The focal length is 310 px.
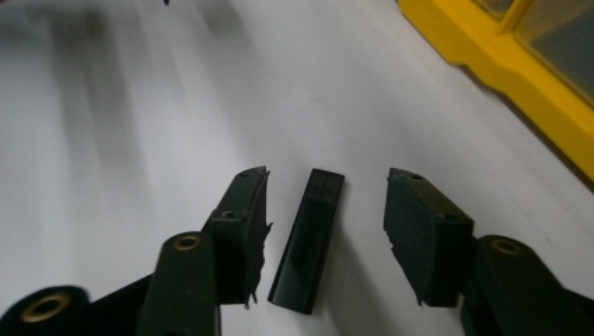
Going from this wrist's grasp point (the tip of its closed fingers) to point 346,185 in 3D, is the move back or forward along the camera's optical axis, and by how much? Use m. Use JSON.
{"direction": "forward", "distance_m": 0.035}

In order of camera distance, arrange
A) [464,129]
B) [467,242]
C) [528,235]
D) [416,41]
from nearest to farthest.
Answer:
[467,242], [528,235], [464,129], [416,41]

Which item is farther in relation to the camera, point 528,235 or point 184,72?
point 184,72

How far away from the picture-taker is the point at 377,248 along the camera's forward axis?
134mm

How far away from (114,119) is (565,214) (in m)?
0.235

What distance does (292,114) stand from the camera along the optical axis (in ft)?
0.551

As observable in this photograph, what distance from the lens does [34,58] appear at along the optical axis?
206mm

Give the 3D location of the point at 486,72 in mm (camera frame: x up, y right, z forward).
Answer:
(47, 94, 149)

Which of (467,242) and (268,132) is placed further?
(268,132)

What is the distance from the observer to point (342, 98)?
0.169 metres

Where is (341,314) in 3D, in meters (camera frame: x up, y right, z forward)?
(-0.060, 0.018, 0.124)

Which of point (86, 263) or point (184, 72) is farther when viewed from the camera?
point (184, 72)

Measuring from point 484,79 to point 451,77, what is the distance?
0.018 metres

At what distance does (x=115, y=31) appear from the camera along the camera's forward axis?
21.2cm

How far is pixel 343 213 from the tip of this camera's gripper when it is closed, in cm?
3.5

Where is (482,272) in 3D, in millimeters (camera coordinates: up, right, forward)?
(-22, 39, 63)

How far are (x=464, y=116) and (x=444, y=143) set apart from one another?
0.020 meters

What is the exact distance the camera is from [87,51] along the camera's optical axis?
0.205 metres

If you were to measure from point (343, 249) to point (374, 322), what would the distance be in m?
0.031

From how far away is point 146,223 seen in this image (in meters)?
0.150

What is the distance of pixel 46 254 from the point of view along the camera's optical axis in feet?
0.486

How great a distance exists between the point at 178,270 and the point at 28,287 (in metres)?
0.136

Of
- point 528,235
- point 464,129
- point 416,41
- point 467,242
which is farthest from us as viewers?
point 416,41

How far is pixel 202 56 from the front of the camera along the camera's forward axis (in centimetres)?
19.3

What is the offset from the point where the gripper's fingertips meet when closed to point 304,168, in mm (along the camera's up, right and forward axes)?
(6, -5, 41)

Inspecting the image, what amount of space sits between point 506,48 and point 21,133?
268 millimetres

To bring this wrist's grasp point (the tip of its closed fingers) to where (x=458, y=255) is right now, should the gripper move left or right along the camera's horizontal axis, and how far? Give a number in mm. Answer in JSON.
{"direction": "right", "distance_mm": 29}
